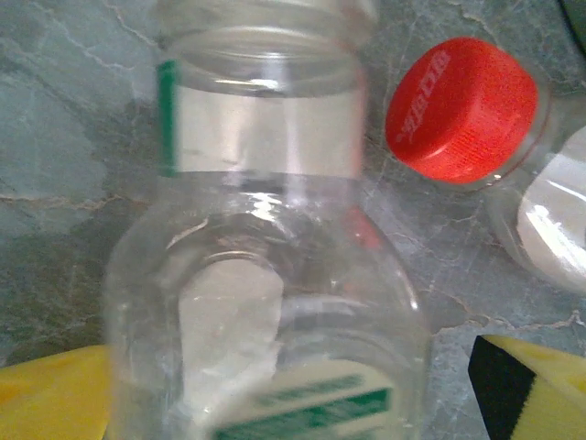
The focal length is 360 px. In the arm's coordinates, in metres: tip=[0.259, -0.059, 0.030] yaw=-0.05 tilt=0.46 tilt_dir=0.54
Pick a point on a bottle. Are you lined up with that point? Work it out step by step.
Bottle: at (211, 361)
Spot straight below the gripper: (268, 319)
Gap right in the picture ≈ -0.021 m
Gap up in the picture ≈ 0.002 m
Picture right, in the arm's axes = (cos(yaw), sin(yaw)) = (cos(-0.05), sin(-0.05)) = (0.999, -0.050)
Picture up, in the arm's axes = (-sin(yaw), cos(yaw)) = (0.050, 0.999)
Move = gap right × picture right + gap up × picture up = -0.021 × (0.999, -0.050) + 0.002 × (0.050, 0.999) = (-0.021, 0.003) m
Goal = tip + move = (0.259, -0.059) + (-0.021, 0.003) = (0.238, -0.056) m
Length of the move = √((-0.021)² + 0.003²) = 0.021 m
Lined up (within 0.02 m)? 0.021 ≥ 0.02, so no
